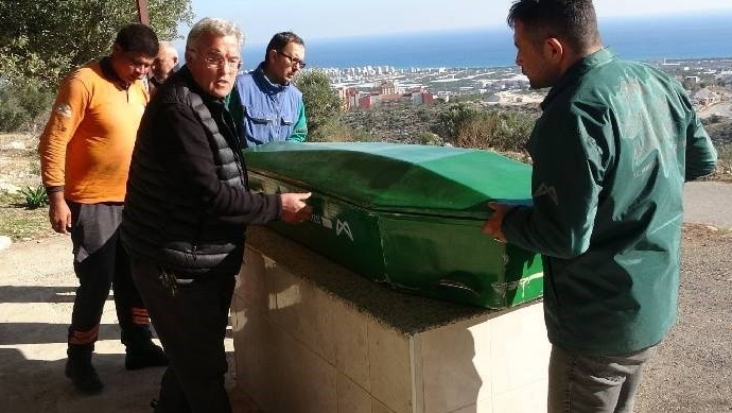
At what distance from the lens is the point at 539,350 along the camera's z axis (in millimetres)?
2536

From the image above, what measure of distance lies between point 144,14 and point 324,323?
4331 millimetres

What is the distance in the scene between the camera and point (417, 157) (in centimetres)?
255

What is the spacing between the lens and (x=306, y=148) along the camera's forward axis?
3.07m

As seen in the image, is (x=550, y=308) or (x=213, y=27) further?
(x=213, y=27)

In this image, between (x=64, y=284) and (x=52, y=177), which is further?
(x=64, y=284)

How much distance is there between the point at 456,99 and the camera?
722 inches

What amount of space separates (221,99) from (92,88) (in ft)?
4.03

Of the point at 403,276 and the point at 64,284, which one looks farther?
the point at 64,284

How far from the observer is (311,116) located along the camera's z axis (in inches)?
723

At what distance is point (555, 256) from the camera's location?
1837 mm

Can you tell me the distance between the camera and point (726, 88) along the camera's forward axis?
3335cm

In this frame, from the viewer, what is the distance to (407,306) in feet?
7.63

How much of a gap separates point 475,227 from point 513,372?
2.22 ft

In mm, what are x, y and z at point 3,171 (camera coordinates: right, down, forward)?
(-5945, -575, 11474)

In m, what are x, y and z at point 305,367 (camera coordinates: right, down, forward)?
(-0.25, 0.67, 2.89)

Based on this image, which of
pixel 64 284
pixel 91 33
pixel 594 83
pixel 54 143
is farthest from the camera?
pixel 91 33

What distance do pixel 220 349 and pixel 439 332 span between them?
3.04 feet

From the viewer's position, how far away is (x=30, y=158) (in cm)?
1282

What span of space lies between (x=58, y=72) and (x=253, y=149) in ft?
16.9

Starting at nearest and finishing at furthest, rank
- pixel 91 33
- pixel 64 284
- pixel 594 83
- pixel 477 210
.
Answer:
1. pixel 594 83
2. pixel 477 210
3. pixel 64 284
4. pixel 91 33

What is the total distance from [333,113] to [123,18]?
36.6 ft

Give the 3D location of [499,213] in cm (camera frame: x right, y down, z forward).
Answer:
(38, 2, 199)
